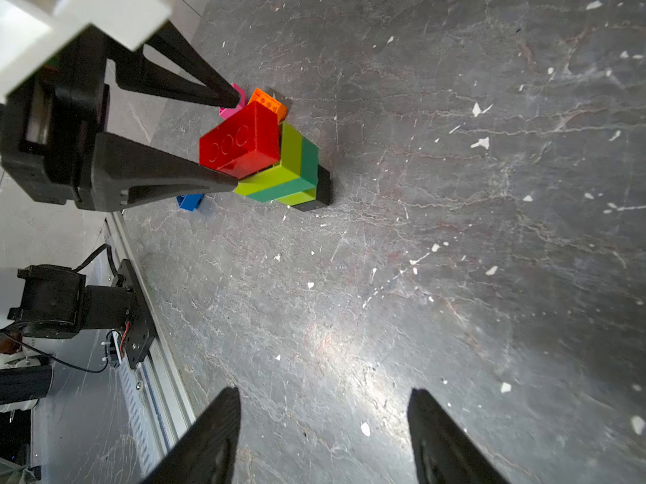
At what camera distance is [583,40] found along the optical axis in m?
0.164

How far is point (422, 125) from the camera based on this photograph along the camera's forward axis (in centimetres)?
21.7

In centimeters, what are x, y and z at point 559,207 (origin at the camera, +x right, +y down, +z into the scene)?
(13.5, -1.9, 15.7)

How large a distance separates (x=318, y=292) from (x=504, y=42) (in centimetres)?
22.4

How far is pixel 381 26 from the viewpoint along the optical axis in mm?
261

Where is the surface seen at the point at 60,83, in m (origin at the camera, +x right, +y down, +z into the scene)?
(-0.117, -0.066, 0.127)

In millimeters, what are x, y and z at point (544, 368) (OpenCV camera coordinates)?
(120, 64, 149)

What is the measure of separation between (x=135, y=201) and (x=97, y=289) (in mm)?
372

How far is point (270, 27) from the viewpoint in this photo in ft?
1.254

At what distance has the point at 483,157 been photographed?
0.186 metres

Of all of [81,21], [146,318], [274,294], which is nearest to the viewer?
[81,21]

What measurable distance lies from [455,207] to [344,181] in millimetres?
100

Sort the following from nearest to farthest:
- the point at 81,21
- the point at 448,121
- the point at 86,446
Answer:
the point at 81,21 → the point at 448,121 → the point at 86,446

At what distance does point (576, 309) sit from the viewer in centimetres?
14.5

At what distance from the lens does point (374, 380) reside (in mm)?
204

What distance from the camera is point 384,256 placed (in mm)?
218

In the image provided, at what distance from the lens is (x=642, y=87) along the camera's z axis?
0.144 metres

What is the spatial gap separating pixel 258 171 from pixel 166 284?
1.056ft

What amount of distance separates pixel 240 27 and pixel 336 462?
0.535m

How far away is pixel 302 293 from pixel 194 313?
0.607ft

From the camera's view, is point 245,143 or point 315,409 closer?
point 245,143

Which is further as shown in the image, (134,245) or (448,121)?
(134,245)

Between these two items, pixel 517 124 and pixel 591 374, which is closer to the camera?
pixel 591 374
